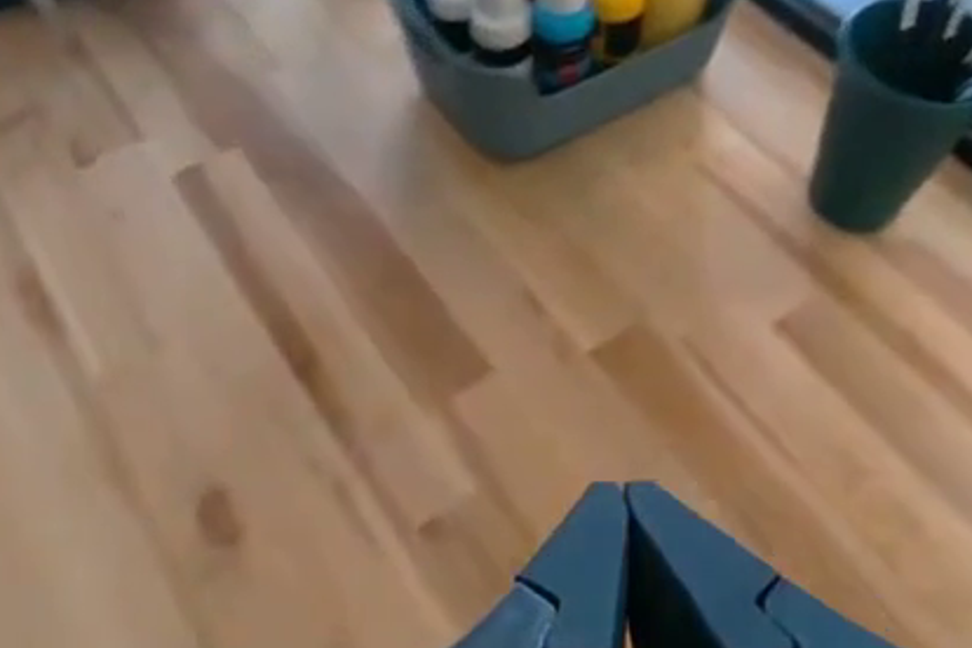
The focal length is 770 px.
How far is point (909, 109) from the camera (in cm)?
35.8
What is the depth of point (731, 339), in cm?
41.4
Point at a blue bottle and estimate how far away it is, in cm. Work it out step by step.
Position in the image: (559, 10)
Endpoints: (534, 23), (595, 23)
Apparent span = 595 - 534 = 61 px
Real span ≈ 3.5 cm
Distance from the camera = focal length * real span / apparent span = 770 * 3.5 / 61 = 44.2 cm
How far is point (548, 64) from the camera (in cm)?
44.2
